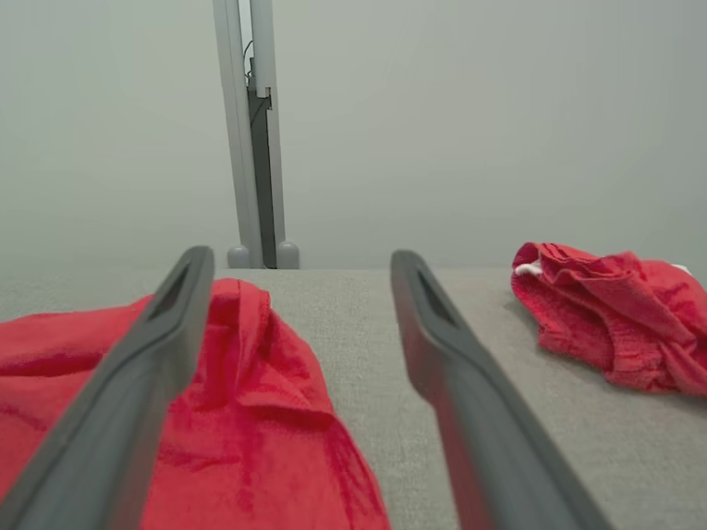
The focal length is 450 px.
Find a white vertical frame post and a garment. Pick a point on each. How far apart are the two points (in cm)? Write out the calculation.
White vertical frame post: pixel (237, 143), depth: about 72.5 cm
Garment: pixel (627, 314), depth: about 26.4 cm
Difference across the image: about 38.7 cm
Depth difference = 72.5 - 26.4 = 46.1 cm
Straight-line distance = sqrt(difference across the image^2 + depth difference^2) = sqrt(38.7^2 + 46.1^2) = 60.2 cm
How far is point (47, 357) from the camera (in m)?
0.238
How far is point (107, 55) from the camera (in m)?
0.670
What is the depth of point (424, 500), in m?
0.208
